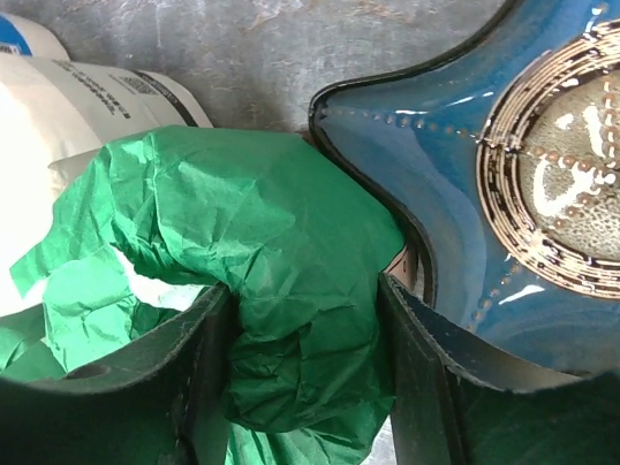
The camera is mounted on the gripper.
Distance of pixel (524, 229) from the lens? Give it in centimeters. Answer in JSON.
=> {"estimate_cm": 18.3}
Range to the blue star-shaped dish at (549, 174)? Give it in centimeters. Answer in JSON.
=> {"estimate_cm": 17.5}
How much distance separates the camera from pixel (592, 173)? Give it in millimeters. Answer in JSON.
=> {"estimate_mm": 169}
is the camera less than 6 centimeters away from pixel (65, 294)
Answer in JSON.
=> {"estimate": false}
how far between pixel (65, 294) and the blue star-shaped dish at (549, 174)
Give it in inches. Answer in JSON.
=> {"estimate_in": 7.0}
